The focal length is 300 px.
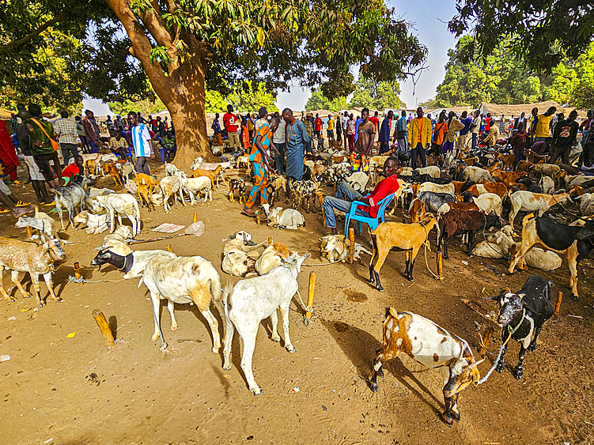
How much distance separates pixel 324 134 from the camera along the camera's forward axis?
28706mm

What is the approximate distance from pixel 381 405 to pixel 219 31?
9.33m

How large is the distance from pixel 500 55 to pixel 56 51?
197 ft

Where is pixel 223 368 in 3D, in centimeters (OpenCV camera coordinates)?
(-84, 172, 361)

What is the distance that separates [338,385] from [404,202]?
20.4 ft

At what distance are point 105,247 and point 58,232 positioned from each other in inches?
186

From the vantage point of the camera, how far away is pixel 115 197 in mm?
7300

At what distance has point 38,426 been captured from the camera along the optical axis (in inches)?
121

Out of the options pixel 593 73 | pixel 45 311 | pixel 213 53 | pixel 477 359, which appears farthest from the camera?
pixel 593 73

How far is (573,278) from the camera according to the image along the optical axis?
447 centimetres

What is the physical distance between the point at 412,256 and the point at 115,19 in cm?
1463

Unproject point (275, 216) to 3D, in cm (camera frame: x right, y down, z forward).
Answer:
(-50, -14, 775)

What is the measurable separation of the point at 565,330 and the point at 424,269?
2283mm

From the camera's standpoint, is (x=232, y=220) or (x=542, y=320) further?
(x=232, y=220)

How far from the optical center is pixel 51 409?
3.24m

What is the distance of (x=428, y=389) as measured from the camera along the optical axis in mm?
3236

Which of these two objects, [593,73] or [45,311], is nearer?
[45,311]

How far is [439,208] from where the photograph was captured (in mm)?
6380

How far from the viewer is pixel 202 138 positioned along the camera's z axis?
495 inches

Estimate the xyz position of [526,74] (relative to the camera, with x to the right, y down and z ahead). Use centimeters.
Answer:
(4062, -2611, 4873)

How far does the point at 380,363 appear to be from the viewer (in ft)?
10.2

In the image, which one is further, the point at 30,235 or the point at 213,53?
the point at 213,53

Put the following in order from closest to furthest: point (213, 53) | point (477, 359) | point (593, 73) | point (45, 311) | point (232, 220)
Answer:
point (477, 359)
point (45, 311)
point (232, 220)
point (213, 53)
point (593, 73)
